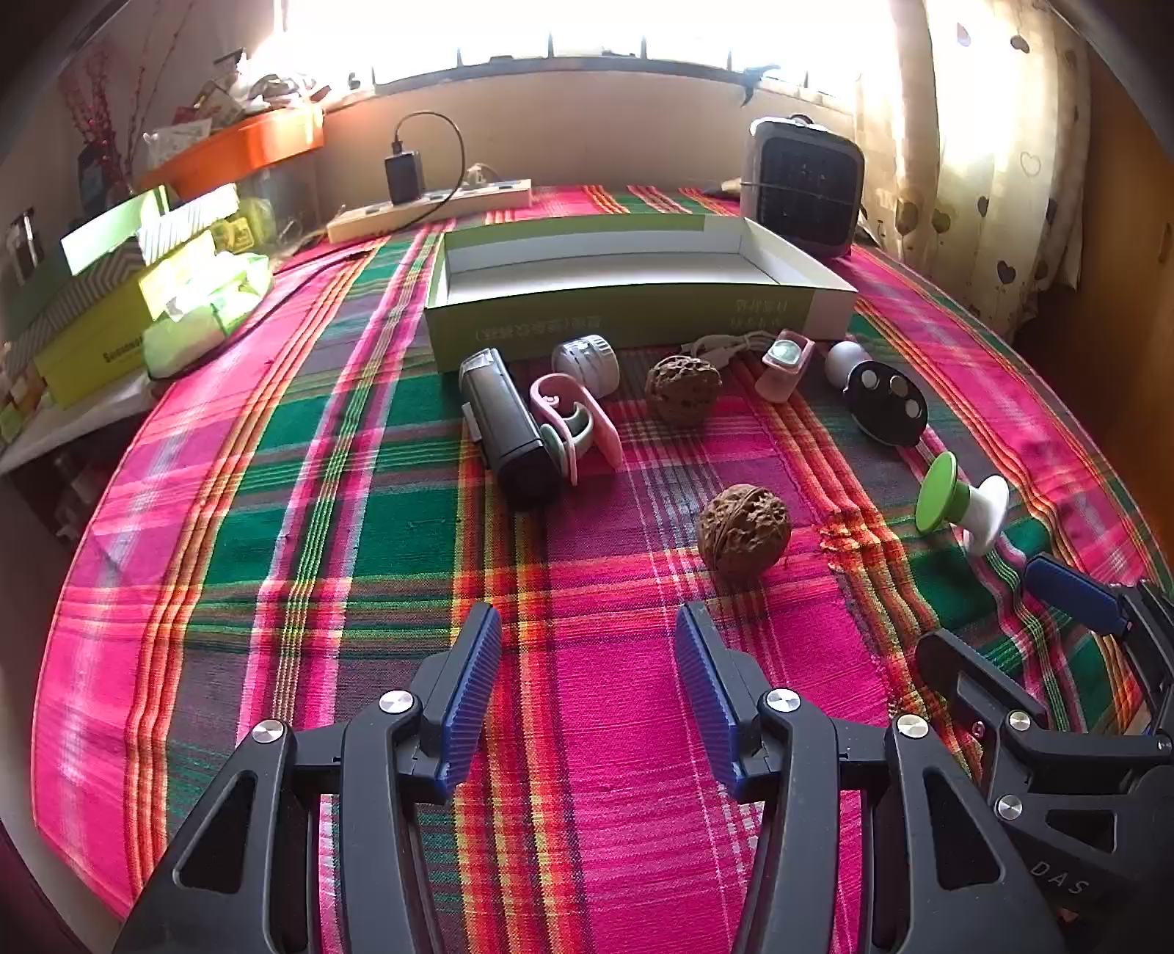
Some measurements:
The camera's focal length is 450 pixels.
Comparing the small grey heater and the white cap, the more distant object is the small grey heater.
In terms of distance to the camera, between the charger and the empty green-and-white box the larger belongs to the charger.
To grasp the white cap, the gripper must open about 2.8 centimeters.
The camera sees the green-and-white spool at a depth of 12.5 centimeters.
